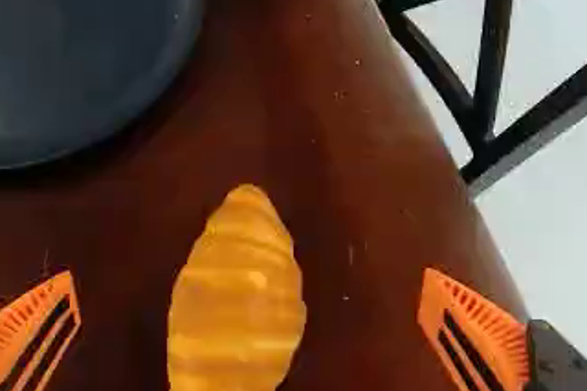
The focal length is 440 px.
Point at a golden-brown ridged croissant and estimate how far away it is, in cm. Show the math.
Pixel: (237, 305)
Edge pixels: (170, 309), (289, 357)
Apparent span = √((289 − 170)² + (357 − 309)²) = 128 px
Actual span ≈ 6.1 cm
Distance = focal length × actual span / apparent span = 440 × 6.1 / 128 = 21.0 cm
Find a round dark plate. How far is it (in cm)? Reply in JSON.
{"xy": [33, 24], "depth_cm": 32.6}
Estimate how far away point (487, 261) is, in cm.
25.1
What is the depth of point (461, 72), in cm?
116.2
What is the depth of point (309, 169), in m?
0.278
